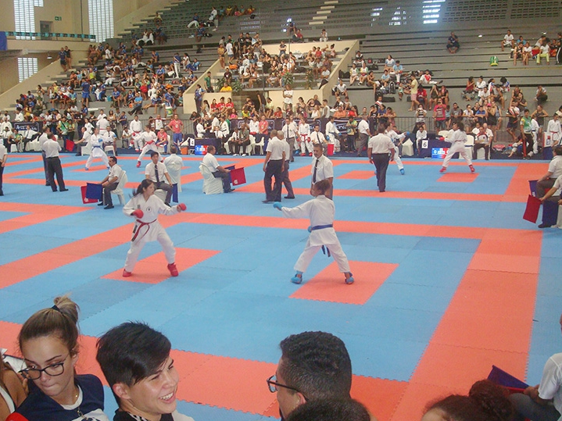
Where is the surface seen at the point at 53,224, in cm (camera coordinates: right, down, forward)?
(-525, 32, 1349)

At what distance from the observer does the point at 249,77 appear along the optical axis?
1305 inches

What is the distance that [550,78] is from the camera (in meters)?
27.9

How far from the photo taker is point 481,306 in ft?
25.3

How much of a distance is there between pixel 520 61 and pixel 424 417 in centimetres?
3095

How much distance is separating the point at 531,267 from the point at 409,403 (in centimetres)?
489

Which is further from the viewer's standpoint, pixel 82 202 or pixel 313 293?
pixel 82 202

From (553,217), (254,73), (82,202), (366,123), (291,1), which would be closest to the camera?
(553,217)

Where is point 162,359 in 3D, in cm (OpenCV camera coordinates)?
(-56, 70, 274)

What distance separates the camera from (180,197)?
16635 mm

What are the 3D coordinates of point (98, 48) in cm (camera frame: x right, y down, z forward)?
(-1299, -1155, 4130)

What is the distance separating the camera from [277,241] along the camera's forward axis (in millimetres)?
11377

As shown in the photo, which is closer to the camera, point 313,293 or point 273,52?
point 313,293

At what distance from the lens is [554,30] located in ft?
103

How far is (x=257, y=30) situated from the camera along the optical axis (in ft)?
130

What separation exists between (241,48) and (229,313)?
31.3 meters

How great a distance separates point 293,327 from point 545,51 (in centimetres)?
2699

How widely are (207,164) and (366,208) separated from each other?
485 cm

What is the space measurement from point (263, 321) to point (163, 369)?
4705 mm

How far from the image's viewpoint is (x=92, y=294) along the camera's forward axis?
8.66m

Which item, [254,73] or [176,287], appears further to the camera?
[254,73]

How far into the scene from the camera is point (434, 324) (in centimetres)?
716

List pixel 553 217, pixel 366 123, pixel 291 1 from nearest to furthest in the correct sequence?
pixel 553 217 < pixel 366 123 < pixel 291 1
